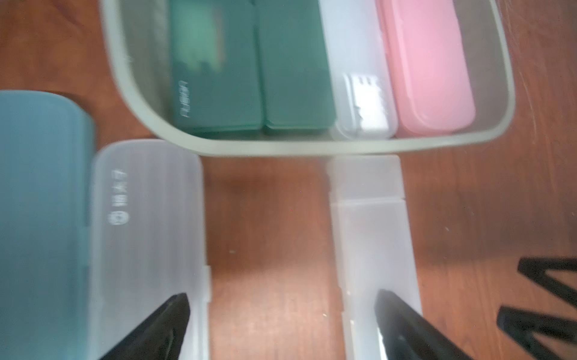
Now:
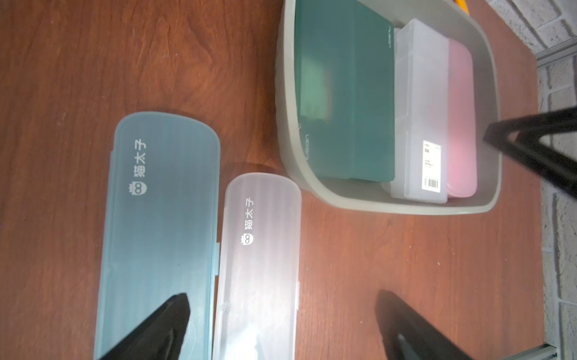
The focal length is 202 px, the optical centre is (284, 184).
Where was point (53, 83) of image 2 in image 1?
out of view
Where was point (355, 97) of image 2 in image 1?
[261, 32]
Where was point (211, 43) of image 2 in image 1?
[80, 16]
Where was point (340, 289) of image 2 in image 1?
[283, 273]
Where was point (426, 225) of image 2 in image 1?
[416, 180]
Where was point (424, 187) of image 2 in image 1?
[375, 120]
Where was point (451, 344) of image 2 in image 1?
on the gripper
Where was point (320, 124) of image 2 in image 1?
[207, 69]
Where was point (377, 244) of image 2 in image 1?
[336, 211]
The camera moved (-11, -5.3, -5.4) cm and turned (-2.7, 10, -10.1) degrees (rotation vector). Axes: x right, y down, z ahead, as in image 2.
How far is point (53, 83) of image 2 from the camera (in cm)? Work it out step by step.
Same point in image 1: out of view, so can't triangulate
Estimated depth ~ 14.4 cm
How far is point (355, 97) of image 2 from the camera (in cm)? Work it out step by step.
Same point in image 1: (261, 32)
Lens distortion: small, but non-square pixels can throw off triangulation
Estimated depth ~ 22.9 cm
